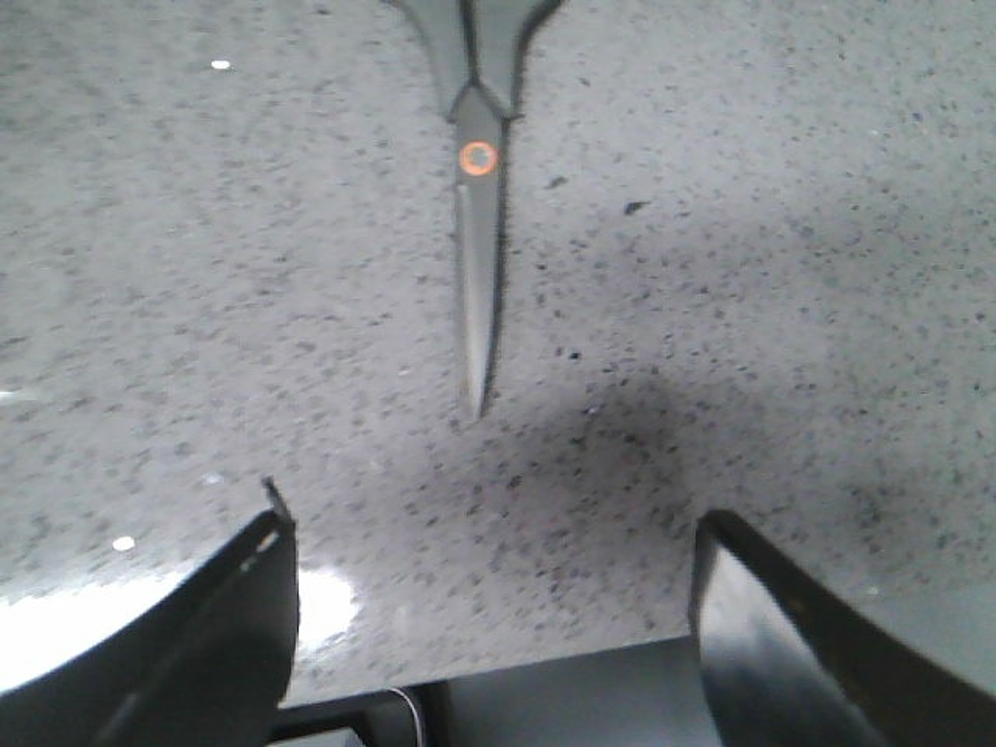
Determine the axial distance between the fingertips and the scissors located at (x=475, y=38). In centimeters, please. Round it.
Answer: 17
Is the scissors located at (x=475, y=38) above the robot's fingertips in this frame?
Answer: yes
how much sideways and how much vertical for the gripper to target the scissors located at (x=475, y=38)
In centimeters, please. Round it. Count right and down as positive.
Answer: (-1, -8)
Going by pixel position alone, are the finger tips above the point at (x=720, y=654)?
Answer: yes
